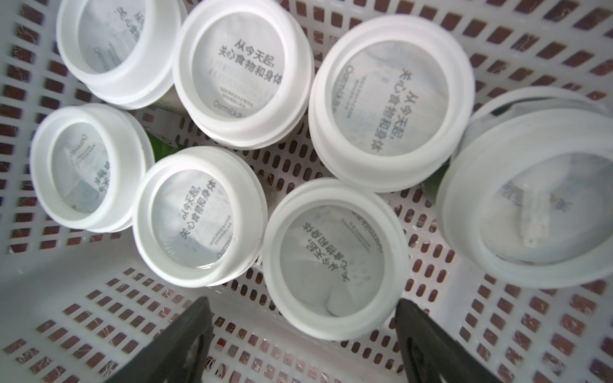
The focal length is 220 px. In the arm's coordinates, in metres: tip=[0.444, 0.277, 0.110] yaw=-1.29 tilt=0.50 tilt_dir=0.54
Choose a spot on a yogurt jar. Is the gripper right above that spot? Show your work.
Yogurt jar: pixel (90, 152)
Where the gripper would land: (306, 295)
Error right in the image ≈ -0.132 m
Error up in the image ≈ 0.070 m
Image right, in the arm's axes = (cos(yaw), sin(yaw)) = (cos(-1.29), sin(-1.29)) = (0.277, -0.961)
Image up, in the arm's axes = (-sin(yaw), cos(yaw)) = (0.961, 0.277)
Move = error right × image right + error up × image up = -0.132 × (0.277, -0.961) + 0.070 × (0.961, 0.277) = (0.031, 0.146) m
New position = tip + move = (0.444, 0.277) + (0.031, 0.146) = (0.475, 0.423) m
Distance to move = √(0.031² + 0.146²) = 0.149 m
Lined up (within 0.02 m)? 0.149 ≥ 0.02, so no
